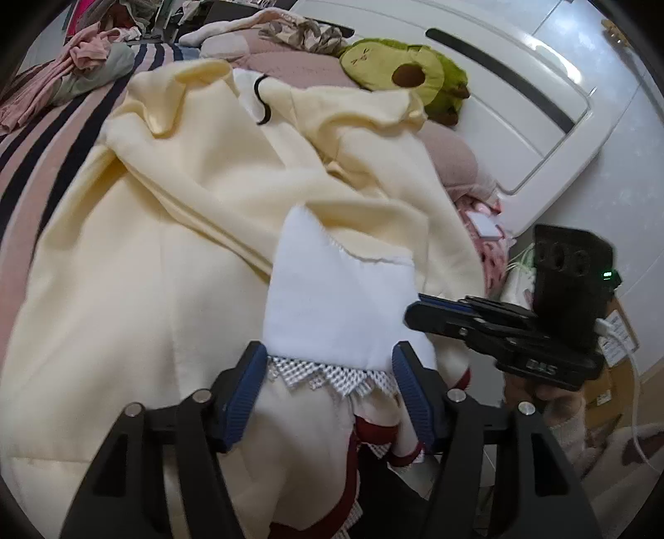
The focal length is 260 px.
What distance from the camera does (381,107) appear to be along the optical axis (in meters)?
0.236

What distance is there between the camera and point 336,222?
0.181 m

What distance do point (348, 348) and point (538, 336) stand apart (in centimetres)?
12.8

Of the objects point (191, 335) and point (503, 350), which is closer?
point (191, 335)

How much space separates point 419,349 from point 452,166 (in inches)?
12.56

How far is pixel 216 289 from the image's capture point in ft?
0.344

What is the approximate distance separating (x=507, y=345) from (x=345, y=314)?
0.098 metres

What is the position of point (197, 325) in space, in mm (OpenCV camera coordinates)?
(-52, 18, 89)

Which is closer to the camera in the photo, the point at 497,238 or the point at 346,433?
the point at 346,433

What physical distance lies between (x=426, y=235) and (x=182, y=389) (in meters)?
0.209

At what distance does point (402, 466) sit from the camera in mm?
160

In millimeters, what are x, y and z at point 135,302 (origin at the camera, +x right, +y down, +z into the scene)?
(-78, 9, 80)

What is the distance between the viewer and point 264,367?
0.341 feet

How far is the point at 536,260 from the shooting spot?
0.169 meters

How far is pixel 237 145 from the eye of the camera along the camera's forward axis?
0.558 ft

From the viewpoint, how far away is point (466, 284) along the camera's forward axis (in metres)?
0.259

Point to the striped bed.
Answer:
[36, 166]

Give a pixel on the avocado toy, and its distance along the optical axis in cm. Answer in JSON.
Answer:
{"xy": [406, 79], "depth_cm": 44.8}

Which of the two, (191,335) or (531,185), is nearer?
(191,335)
